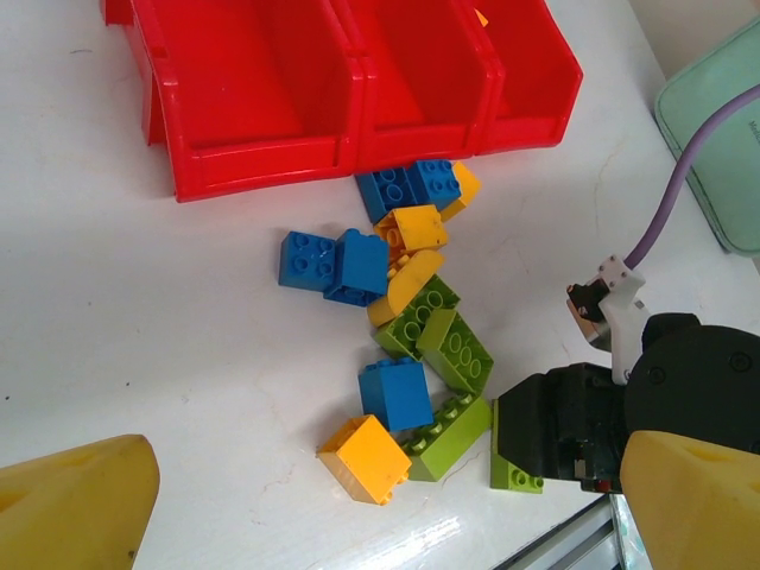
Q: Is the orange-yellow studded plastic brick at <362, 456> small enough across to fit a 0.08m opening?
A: Yes.
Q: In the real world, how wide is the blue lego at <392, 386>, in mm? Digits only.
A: 41
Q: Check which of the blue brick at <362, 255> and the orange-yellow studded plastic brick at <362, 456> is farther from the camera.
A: blue brick
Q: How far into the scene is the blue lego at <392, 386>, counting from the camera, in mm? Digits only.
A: 283
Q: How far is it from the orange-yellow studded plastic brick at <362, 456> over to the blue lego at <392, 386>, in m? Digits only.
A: 0.044
